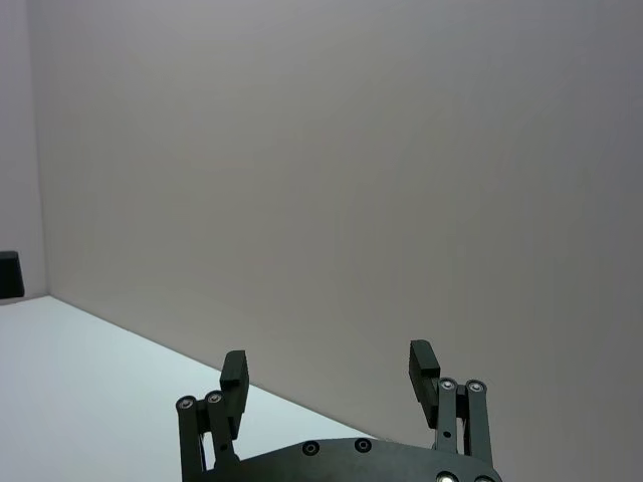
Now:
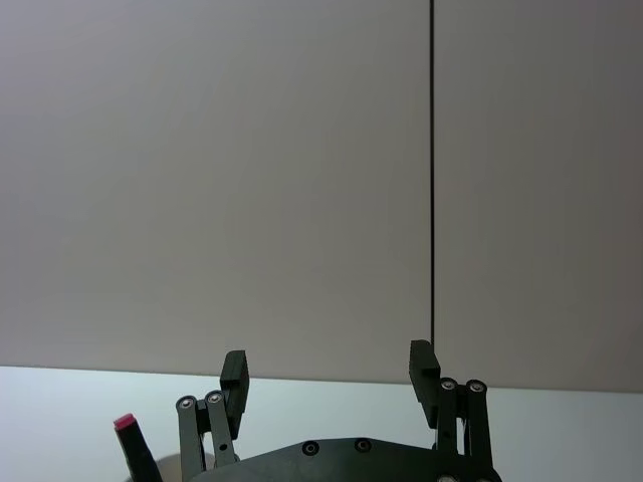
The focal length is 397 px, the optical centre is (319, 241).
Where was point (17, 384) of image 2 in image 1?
[145, 357]
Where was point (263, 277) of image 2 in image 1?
[435, 321]
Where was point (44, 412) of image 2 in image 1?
[159, 397]
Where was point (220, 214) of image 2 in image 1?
[402, 231]
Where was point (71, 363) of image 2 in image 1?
[195, 353]
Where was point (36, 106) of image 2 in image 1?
[240, 84]
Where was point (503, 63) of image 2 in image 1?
out of view
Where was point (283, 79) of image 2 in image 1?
[537, 74]
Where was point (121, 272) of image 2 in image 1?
[270, 272]
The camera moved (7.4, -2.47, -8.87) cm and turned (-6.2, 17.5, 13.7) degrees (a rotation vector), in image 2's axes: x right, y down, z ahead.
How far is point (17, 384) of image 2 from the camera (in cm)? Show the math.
Same point in image 1: (145, 357)
Lens distortion: small
Without the rotation = (145, 357) rotated by (6.2, -17.5, -13.7) degrees = (19, 389)
Disparity in y = 389 − 384 = 5 px, too small to triangulate
Depth by eye ≈ 59.4 cm
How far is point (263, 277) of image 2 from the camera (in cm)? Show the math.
Same point in image 1: (435, 321)
Lens distortion: small
Without the rotation = (435, 321) rotated by (6.2, -17.5, -13.7) degrees = (321, 261)
Disparity in x = 321 − 263 = 58 px
Pixels from centre = 321 − 319 = 2 px
Depth = (focal length × move right − pixels from centre × move ahead) / disparity = (397 × 7.4 − 2 × (-8.87)) / 58 = (2937.8 − (-17.74)) / 58 = 2955.54 / 58 = 51.0 cm
